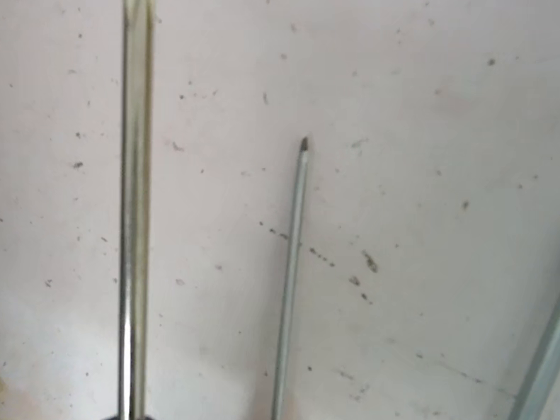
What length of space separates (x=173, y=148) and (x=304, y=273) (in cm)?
4.9

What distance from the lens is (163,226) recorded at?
0.14 meters

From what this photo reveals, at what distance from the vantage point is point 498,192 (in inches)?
5.54

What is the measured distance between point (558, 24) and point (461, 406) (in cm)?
8.8

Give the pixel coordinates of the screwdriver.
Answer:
[134,180]

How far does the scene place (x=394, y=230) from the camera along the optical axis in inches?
5.46

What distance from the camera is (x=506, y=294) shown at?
0.456ft

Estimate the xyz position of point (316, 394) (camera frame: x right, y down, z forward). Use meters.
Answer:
(0.009, 0.047, 0.134)

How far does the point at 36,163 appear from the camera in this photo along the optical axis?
0.13 m

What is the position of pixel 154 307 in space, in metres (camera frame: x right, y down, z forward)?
(-0.036, 0.026, 0.134)

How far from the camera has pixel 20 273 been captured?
0.13 metres

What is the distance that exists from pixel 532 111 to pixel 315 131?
4.9cm

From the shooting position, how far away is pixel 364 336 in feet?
0.45

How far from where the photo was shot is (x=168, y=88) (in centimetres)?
13.8

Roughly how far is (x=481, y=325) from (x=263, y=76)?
8.1cm
